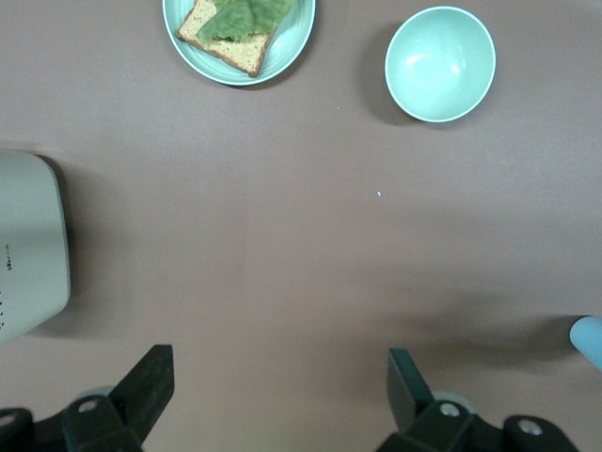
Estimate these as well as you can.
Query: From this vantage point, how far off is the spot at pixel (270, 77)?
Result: approx. 0.484 metres
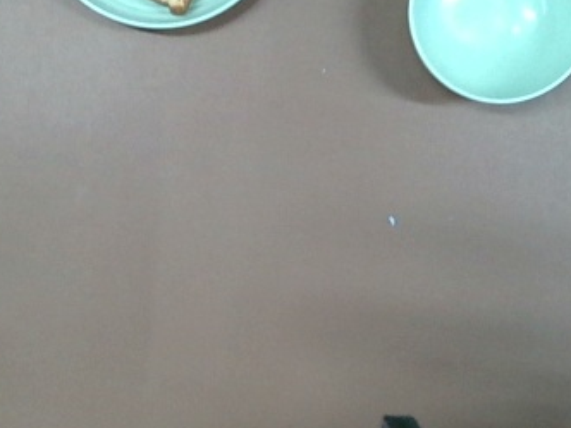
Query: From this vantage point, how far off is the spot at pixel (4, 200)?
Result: approx. 0.544 metres
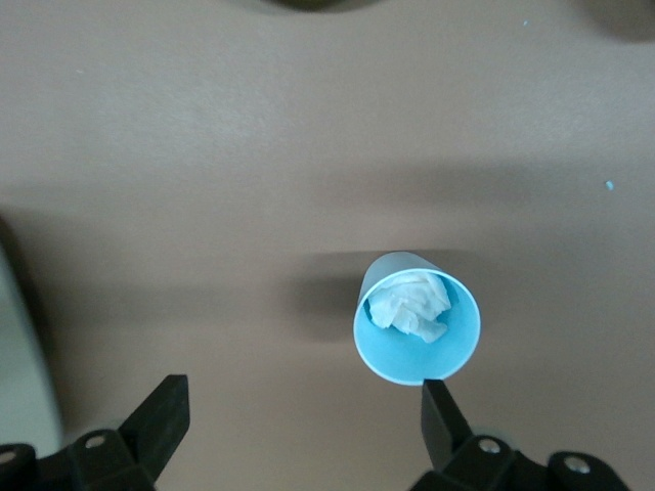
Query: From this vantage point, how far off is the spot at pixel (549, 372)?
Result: approx. 0.340 metres
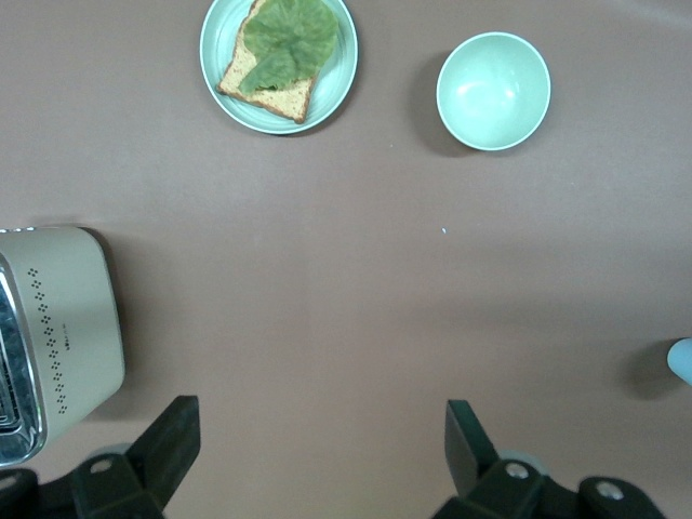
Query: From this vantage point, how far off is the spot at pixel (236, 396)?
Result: approx. 0.621 metres
